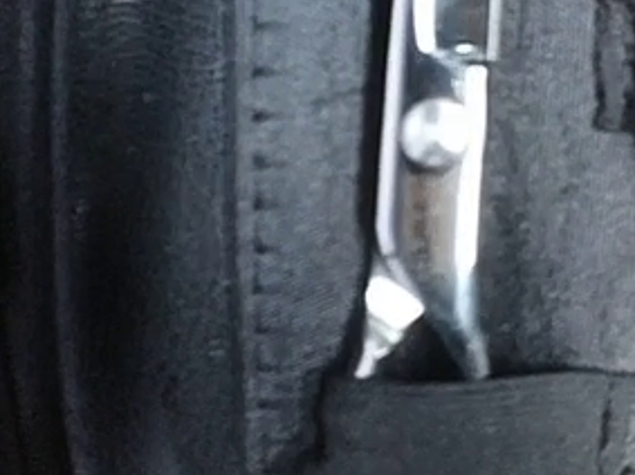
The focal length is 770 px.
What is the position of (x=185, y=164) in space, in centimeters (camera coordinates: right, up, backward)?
(-1.6, 0.8, -9.0)

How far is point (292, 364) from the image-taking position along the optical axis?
3.72 inches

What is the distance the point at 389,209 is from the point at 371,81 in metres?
0.01

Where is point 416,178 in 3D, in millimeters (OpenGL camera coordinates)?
(11, 7, -86)

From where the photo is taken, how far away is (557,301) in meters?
0.09

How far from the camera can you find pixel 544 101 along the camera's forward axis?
3.31 inches

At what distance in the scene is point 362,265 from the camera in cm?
9.1

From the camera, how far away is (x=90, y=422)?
0.322ft

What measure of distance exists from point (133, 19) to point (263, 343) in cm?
4.2

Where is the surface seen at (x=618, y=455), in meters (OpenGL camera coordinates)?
(0.040, -0.030, -0.095)

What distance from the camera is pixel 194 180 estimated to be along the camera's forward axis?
0.09 metres

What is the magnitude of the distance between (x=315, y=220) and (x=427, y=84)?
0.02 m

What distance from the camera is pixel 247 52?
84mm

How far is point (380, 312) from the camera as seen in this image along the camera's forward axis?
0.299 ft

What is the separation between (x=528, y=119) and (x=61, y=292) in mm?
60

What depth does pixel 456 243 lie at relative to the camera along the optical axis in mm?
88
